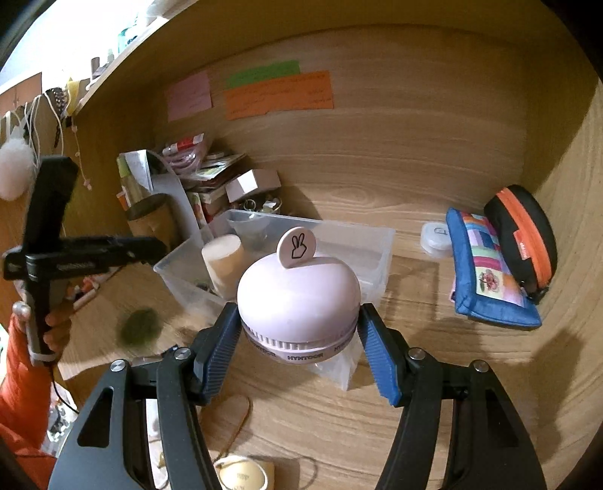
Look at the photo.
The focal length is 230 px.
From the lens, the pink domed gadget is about nine centimetres away.
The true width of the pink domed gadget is six centimetres.
